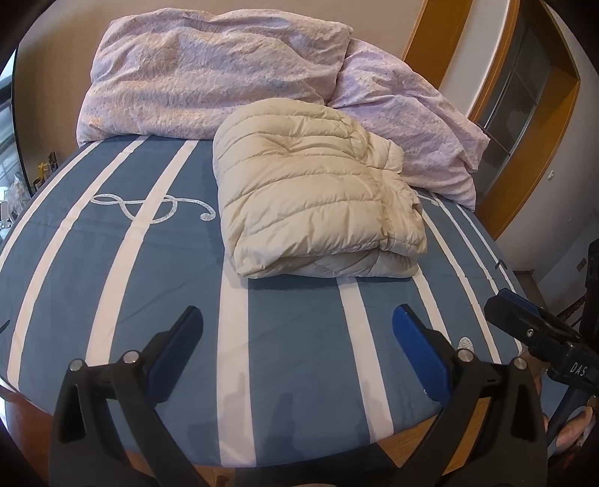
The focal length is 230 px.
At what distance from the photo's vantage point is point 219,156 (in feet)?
0.966

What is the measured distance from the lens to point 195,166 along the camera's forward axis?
14.15 inches

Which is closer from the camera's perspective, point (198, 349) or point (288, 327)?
point (198, 349)

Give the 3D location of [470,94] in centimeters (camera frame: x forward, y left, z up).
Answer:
(53.5, -62.5, 54.2)

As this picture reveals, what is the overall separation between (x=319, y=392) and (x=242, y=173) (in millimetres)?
244

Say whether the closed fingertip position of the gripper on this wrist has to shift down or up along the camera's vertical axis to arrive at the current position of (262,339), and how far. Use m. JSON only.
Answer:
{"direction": "down", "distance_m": 0.057}

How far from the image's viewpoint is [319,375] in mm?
193

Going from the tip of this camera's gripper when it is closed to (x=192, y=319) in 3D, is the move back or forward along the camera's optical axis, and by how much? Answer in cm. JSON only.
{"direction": "back", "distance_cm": 3.1}

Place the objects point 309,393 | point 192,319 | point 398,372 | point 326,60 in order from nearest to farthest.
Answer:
point 192,319
point 309,393
point 398,372
point 326,60

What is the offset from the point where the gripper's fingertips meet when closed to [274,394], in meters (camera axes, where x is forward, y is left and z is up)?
(0.040, 0.021, -0.098)

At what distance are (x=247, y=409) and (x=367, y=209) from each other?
22.7 centimetres

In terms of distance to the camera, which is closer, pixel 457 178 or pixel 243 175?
pixel 243 175

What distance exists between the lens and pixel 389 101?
44.6 centimetres

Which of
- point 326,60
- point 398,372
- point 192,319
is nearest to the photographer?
point 192,319

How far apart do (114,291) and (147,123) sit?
1.243 feet

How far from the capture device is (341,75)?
0.449 m

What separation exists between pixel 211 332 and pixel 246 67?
48.2cm

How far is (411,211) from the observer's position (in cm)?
28.2

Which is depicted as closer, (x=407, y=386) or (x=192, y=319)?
(x=192, y=319)

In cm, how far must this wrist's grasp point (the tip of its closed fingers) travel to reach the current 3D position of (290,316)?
10.9

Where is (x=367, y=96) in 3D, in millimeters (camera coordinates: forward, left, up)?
(442, -158, 339)

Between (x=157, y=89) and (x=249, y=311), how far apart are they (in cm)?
48.1

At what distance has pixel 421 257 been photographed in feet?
1.171

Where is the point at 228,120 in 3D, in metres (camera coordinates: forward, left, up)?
(0.313, 0.110, 0.190)

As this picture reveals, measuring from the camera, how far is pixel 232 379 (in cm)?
17.0

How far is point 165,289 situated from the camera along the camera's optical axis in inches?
8.21

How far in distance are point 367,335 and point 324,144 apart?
0.852 feet
